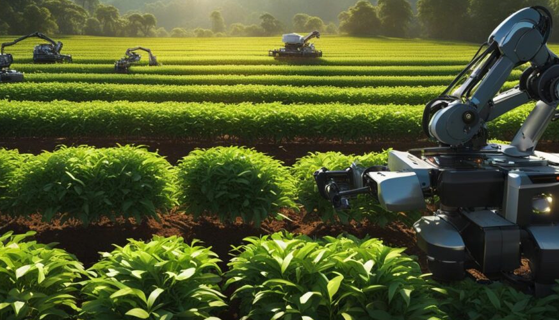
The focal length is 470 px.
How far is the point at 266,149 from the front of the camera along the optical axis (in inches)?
436

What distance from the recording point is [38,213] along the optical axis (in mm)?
6012

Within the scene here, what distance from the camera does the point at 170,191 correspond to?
594 cm

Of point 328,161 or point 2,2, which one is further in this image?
point 2,2

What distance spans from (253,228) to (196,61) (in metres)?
32.7

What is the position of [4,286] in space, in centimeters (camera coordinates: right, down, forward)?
(-178, 82, 303)

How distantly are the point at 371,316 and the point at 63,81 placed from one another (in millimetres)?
27171

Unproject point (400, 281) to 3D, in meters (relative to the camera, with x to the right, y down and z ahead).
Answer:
(0.79, 0.79, 3.05)

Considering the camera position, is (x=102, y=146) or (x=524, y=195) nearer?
(x=524, y=195)

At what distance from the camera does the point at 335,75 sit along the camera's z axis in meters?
29.1

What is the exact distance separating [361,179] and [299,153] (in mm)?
6560

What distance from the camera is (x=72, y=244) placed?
18.1 ft

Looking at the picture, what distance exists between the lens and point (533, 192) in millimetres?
3681

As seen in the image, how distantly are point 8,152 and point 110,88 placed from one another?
1320 centimetres

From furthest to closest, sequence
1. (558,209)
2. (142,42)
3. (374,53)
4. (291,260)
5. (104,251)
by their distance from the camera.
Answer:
1. (142,42)
2. (374,53)
3. (104,251)
4. (558,209)
5. (291,260)

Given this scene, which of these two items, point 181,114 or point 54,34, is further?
point 54,34

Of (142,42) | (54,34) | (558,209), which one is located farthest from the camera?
(54,34)

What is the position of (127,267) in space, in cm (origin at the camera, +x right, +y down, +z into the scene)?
(-103, 72, 317)

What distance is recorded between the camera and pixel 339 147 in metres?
11.4

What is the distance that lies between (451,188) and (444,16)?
274 feet

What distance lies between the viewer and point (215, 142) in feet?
38.3

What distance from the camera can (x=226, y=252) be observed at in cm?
547

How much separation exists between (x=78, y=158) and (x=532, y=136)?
4.99m
